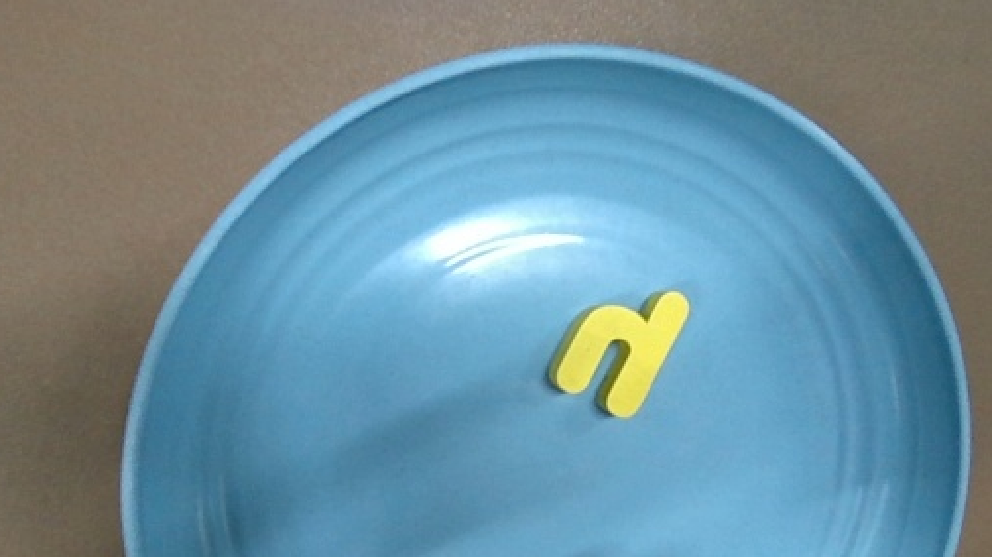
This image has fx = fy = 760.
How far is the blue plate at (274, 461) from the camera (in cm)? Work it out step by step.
True span ≈ 19.4 cm
Opposite edges: (126, 431), (969, 431)
Span in pixels = 969 - 126 = 843 px
Depth = focal length · true span / span in pixels = 760 · 19.4 / 843 = 17.5 cm
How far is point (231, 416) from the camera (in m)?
0.17
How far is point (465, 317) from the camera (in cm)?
18.4
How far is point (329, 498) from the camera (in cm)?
18.4
